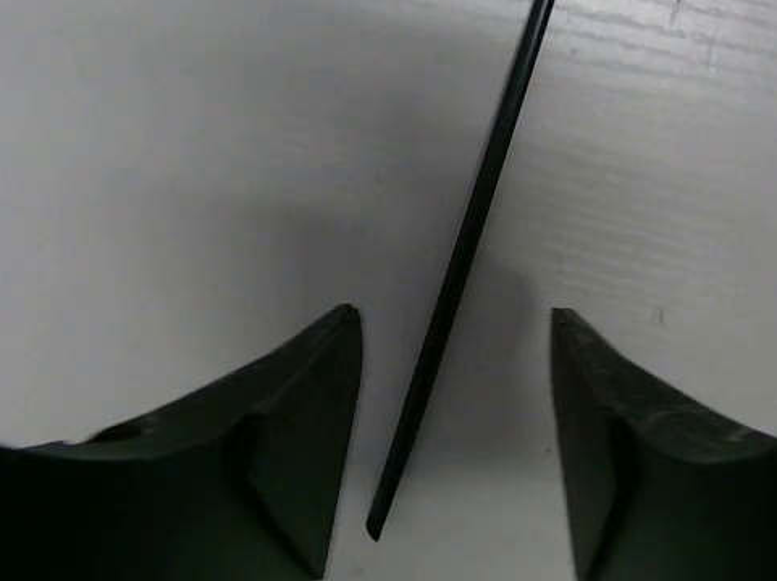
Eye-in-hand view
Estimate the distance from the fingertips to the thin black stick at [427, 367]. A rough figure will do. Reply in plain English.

From the fingertips, the distance to the thin black stick at [427, 367] comes to 0.03 metres.

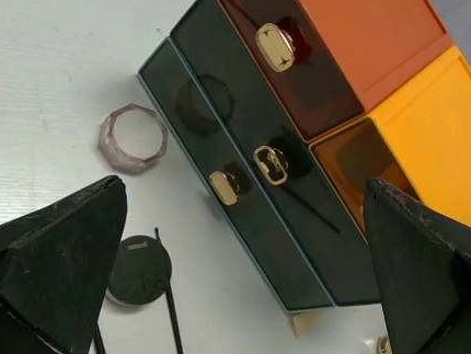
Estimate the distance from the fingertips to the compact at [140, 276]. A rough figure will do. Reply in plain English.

From the fingertips, the distance to the compact at [140, 276] comes to 0.28 metres.

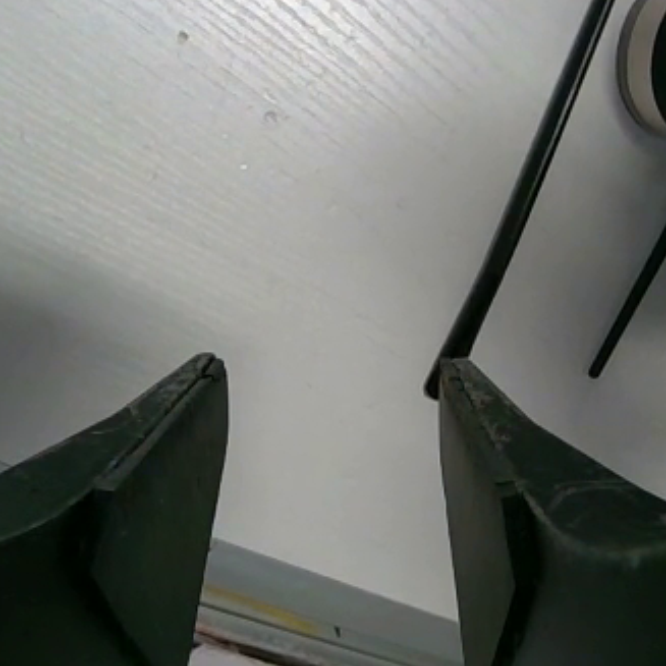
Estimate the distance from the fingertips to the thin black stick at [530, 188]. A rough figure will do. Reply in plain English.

From the fingertips, the distance to the thin black stick at [530, 188] comes to 0.16 metres.

